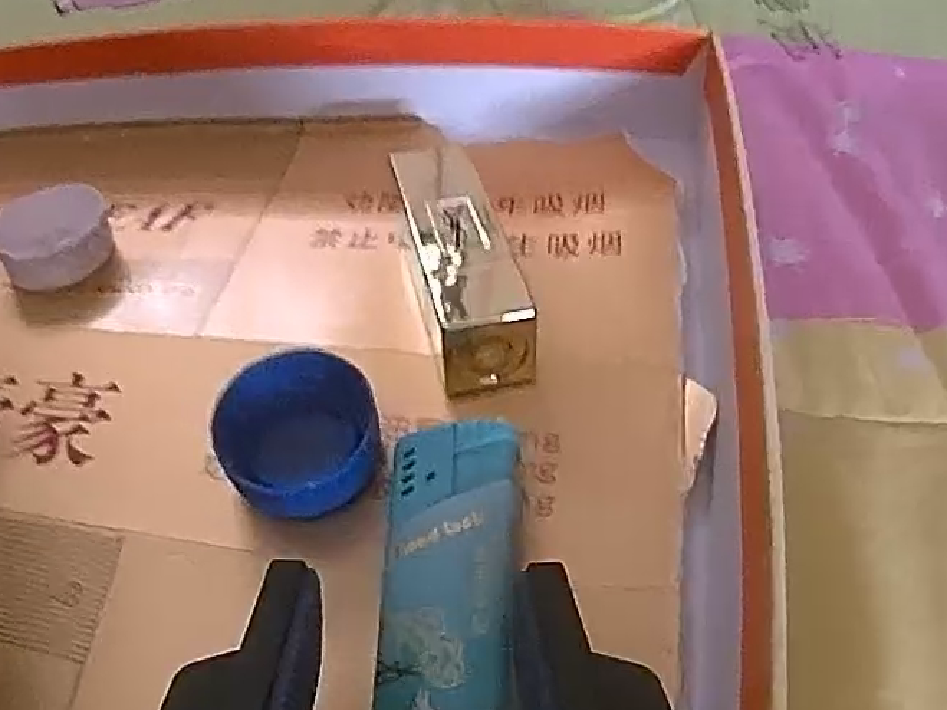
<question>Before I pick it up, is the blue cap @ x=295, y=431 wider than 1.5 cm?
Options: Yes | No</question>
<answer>Yes</answer>
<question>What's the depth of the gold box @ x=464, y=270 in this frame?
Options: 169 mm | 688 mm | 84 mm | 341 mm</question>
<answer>169 mm</answer>
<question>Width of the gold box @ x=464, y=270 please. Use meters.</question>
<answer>0.019 m</answer>
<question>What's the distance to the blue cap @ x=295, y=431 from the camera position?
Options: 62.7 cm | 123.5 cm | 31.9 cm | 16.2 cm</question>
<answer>16.2 cm</answer>
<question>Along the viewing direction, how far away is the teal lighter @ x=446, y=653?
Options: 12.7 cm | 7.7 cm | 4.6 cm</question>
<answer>12.7 cm</answer>
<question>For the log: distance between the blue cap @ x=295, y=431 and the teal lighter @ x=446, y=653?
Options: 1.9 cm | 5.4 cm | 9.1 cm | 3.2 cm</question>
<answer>5.4 cm</answer>
